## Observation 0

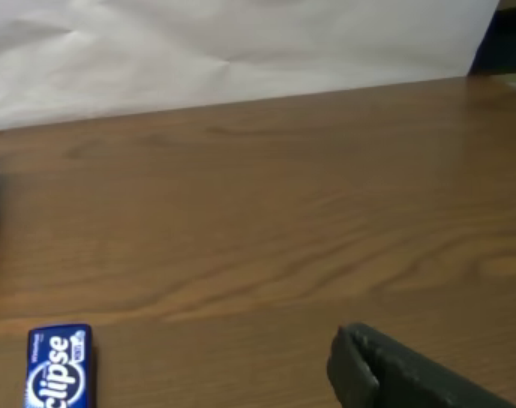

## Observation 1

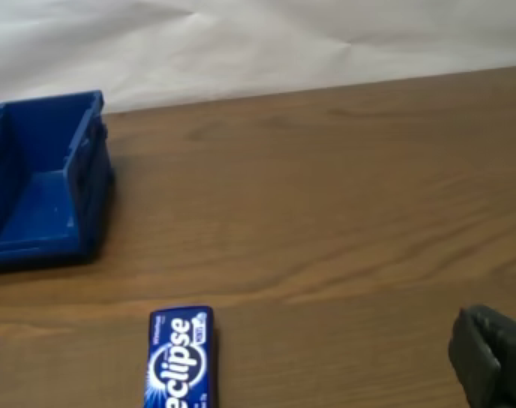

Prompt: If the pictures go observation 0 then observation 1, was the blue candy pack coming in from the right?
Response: No

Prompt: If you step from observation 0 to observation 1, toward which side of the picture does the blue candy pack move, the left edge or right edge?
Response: Right edge

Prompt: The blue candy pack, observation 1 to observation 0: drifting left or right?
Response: Left

